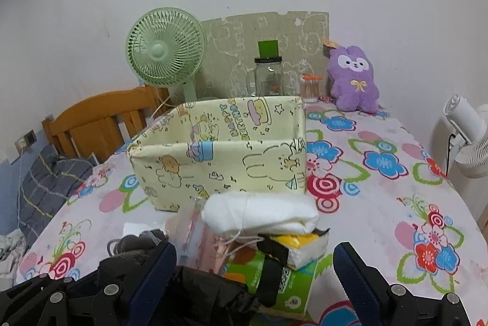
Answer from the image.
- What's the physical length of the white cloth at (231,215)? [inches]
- 3.4 in
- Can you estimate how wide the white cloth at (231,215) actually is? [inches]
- 1.2 in
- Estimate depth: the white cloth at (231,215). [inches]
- 6.1 in
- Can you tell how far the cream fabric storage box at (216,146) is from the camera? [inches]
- 7.7 in
